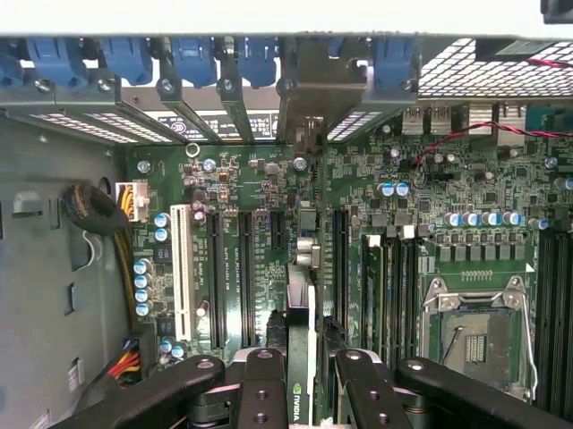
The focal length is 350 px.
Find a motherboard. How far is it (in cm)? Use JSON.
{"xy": [418, 246], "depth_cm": 23.4}
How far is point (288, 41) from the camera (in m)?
0.111
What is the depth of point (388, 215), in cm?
23.3
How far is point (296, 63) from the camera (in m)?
0.114
